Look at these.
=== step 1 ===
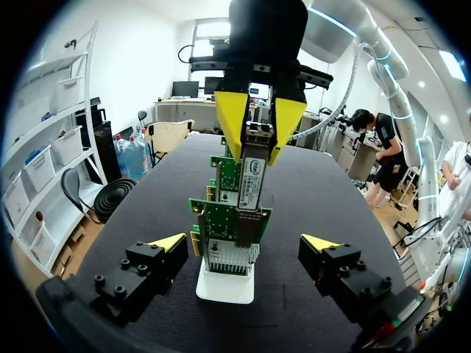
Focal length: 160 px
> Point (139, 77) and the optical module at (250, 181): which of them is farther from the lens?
Point (139, 77).
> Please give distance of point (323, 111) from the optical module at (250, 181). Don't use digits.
Two thousand five hundred sixty-eight millimetres.
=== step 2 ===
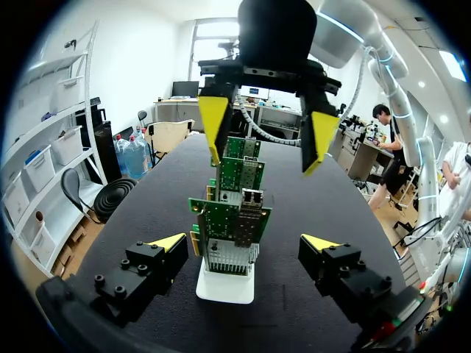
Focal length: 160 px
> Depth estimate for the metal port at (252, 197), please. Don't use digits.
One hundred fifteen millimetres.
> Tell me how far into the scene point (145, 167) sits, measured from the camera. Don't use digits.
One thousand five hundred eighty-seven millimetres.
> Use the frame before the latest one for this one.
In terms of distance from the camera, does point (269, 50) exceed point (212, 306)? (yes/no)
No.
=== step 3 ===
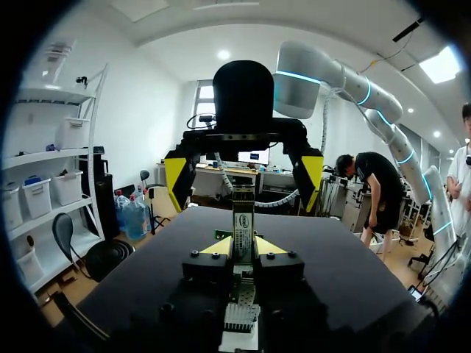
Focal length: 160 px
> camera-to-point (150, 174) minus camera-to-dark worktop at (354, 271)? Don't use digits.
Two thousand one hundred forty-eight millimetres.
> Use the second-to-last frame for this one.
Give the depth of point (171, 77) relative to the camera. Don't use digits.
Two thousand four hundred thirty-eight millimetres.
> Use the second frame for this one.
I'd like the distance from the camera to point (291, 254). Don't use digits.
Two hundred forty-one millimetres.
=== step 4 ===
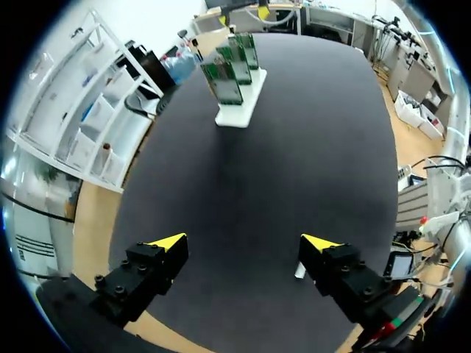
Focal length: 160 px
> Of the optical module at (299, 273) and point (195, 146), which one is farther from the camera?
Point (195, 146).
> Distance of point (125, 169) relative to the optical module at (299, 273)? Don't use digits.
One thousand six hundred sixty-eight millimetres.
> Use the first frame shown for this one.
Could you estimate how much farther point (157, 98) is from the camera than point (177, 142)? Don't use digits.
Eight hundred eighty millimetres.
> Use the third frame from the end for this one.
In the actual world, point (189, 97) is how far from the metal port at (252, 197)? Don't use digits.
Three thousand two hundred one millimetres.
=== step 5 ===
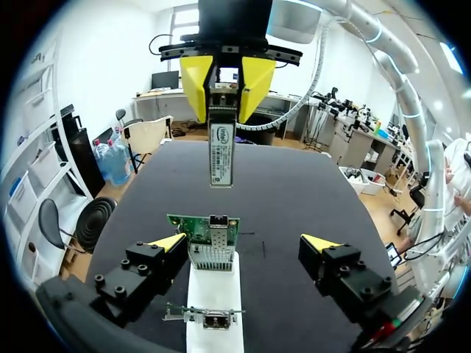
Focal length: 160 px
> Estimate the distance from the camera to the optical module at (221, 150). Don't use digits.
Eighty-one millimetres.
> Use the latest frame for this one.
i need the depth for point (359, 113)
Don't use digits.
Two thousand fourteen millimetres.
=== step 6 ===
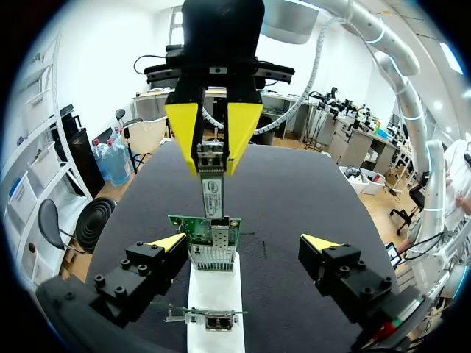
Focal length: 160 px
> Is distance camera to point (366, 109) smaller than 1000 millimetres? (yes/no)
No.
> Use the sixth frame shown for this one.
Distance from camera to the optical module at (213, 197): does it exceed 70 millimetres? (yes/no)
Yes.
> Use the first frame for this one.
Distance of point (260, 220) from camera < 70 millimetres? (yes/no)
No.
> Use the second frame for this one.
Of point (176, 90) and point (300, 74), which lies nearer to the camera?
Point (300, 74).
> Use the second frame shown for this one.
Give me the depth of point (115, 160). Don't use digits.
One thousand three hundred twenty-four millimetres.
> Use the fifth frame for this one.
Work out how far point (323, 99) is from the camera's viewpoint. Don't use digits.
One thousand eight hundred ten millimetres.
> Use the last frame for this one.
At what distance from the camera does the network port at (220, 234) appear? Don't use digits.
One hundred thirty-three millimetres.
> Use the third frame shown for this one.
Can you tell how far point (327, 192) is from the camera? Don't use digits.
Two thousand four hundred eleven millimetres.
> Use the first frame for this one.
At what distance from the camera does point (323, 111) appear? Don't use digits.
Two thousand fifty-five millimetres.
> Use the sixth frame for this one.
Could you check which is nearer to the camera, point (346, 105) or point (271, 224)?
Point (271, 224).
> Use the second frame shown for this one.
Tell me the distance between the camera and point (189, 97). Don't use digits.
Two thousand six hundred forty millimetres.
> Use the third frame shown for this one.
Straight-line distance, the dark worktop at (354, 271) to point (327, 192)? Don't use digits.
Two thousand four hundred forty-seven millimetres.
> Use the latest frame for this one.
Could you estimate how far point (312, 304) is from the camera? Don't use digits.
One hundred seventy-seven millimetres.
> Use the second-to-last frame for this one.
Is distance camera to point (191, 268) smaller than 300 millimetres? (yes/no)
Yes.
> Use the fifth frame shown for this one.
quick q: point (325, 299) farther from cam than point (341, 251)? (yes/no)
Yes.
